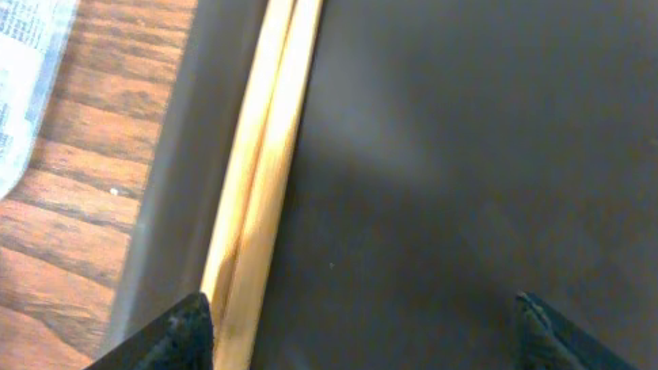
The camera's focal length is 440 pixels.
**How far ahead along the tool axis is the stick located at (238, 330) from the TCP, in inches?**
The gripper's remaining advance to be level with the stick located at (238, 330) is 0.3 in.

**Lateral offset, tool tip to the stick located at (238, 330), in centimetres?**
The left/right gap between the gripper fingers and the stick located at (238, 330) measures 3.0 cm to the left.

